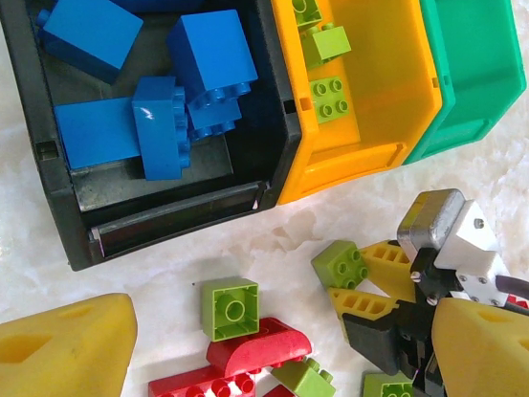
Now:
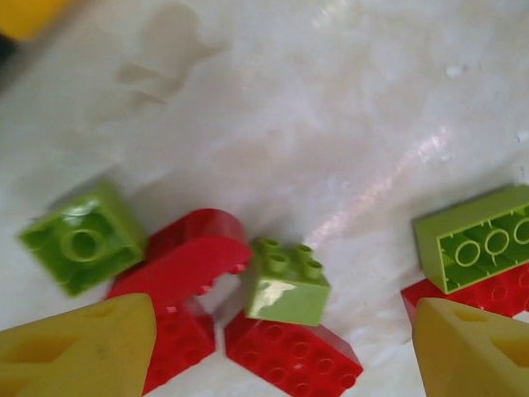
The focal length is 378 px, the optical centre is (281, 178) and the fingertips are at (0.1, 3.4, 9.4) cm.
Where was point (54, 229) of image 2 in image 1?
[227, 295]
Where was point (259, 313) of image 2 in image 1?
[298, 391]
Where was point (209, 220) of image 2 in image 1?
[284, 323]
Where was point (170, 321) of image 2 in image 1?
[248, 380]
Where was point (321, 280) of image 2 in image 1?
[331, 385]
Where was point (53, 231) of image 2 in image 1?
[226, 296]
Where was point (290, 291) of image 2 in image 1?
[317, 383]
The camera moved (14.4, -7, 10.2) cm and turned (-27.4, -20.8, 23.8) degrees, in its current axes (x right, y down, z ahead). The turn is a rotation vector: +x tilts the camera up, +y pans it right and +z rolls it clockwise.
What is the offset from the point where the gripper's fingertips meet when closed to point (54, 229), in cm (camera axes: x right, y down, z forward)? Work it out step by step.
In image 1: (227, 295)
Lens distortion: small
With the camera's turn undone = (227, 295) rotated by (27.4, 20.8, -23.8) degrees = (378, 96)
Parallax in x = 378 - 54 = 324 px
Pixels from centre = 378 - 281 = 97 px
Depth = (focal length * move right - pixels from centre * move ahead) / parallax = (378 * 14.4 - 97 * 10.2) / 324 = (5443.2 - 989.4) / 324 = 4453.8 / 324 = 13.7 cm
Right of the camera ≈ -8.4 cm
Down from the camera ≈ 1.9 cm
Offset = (right, down, depth) - fingertips = (-8.4, 1.9, 13.7) - (0.1, 3.4, 9.4) = (-8.5, -1.5, 4.3) cm
Would the fingertips close on that exact spot? no
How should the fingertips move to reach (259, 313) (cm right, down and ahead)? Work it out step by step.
In image 1: (298, 391)
Lens distortion: small
With the camera's turn undone = (298, 391) rotated by (27.4, 20.8, -23.8) degrees = (481, 153)
Parallax in x = 481 - 259 = 222 px
Pixels from centre = 481 - 281 = 200 px
Depth = (focal length * move right - pixels from centre * move ahead) / parallax = (378 * 14.4 - 200 * 10.2) / 222 = (5443.2 - 2040) / 222 = 3403.2 / 222 = 15.3 cm
Right of the camera = (x - centre x) * depth / focal length = (259 - 281) * 15.3 / 378 = -0.9 cm
Down from the camera = (y - centre y) * depth / focal length = (313 - 178) * 15.3 / 378 = 5.5 cm
Offset = (right, down, depth) - fingertips = (-0.9, 5.5, 15.3) - (0.1, 3.4, 9.4) = (-1.0, 2.1, 5.9) cm
Would the fingertips close on that exact spot? no
